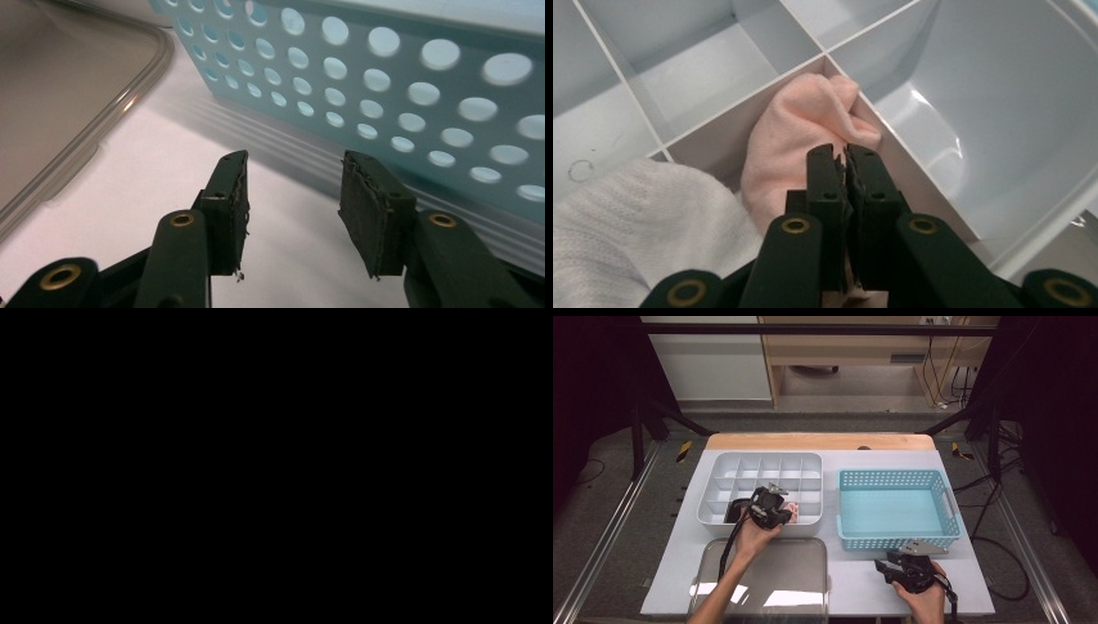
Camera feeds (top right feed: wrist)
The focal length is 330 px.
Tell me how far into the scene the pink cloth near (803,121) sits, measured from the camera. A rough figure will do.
11cm
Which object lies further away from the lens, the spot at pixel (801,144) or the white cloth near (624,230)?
the spot at pixel (801,144)
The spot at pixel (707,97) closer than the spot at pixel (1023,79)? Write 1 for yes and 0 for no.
0
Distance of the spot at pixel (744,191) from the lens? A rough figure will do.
11cm
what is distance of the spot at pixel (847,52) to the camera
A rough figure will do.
12cm
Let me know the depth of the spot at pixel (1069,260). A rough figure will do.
15cm
